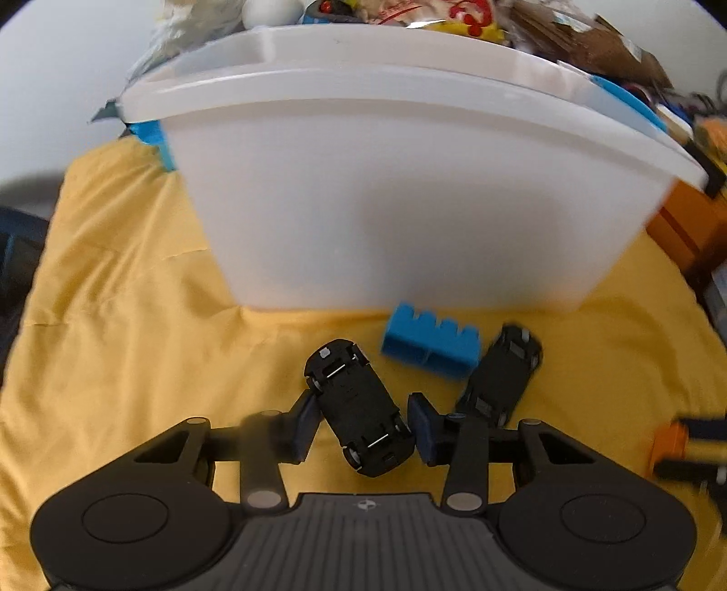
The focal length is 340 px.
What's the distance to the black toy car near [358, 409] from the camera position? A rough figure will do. 14 cm
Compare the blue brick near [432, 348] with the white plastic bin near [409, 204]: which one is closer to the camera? the white plastic bin
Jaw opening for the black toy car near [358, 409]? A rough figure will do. 3 cm
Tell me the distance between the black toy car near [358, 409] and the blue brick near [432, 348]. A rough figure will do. 5 cm
